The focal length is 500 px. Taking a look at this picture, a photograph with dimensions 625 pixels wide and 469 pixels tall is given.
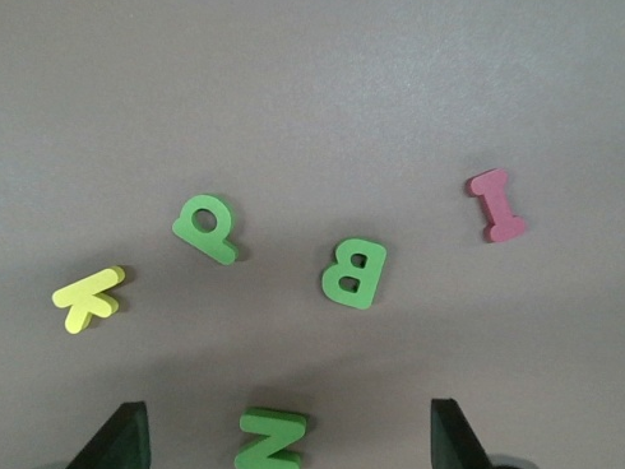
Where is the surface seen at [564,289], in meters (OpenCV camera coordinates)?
(0.118, 0.026, 0.228)

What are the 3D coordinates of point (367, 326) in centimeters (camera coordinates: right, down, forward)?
(2.6, 4.4, 23.4)

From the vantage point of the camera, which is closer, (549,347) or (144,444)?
(144,444)

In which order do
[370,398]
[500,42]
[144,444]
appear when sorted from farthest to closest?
[370,398] → [500,42] → [144,444]

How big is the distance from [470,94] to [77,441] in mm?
251

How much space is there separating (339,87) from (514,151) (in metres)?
0.09

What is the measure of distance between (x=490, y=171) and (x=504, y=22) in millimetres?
67

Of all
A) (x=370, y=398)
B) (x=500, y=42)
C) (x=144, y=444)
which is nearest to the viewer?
(x=144, y=444)

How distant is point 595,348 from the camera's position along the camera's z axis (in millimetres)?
231

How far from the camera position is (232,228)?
0.23 m

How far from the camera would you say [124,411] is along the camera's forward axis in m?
0.14

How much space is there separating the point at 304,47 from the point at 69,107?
11.1 centimetres

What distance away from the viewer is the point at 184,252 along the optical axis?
233mm

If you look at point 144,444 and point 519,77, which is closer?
point 144,444

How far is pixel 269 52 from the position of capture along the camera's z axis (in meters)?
0.22

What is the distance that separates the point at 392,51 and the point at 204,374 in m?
0.17

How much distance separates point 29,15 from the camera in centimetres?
22.2

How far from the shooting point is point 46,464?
24.8 cm

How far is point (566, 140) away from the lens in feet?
0.72

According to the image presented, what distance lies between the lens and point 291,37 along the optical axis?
22.0 centimetres

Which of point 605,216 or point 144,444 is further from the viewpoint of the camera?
point 605,216

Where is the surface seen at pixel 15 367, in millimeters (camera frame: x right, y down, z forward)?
(-144, 65, 242)

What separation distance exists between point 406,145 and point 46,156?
0.17 meters
